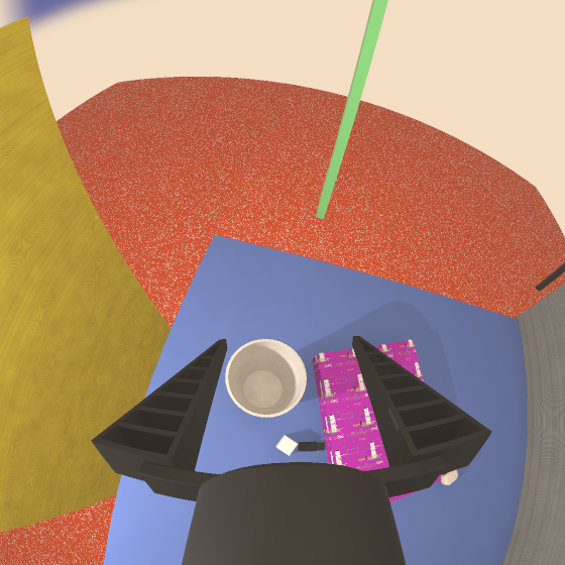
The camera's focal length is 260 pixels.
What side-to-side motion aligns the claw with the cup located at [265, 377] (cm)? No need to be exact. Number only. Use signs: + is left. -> +3
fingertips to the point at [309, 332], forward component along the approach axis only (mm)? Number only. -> 223
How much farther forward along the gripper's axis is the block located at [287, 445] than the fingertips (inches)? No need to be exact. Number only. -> 3
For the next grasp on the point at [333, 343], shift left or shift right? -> right
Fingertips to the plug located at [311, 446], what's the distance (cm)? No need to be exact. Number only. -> 25
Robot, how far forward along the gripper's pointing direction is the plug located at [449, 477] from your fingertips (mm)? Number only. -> 23
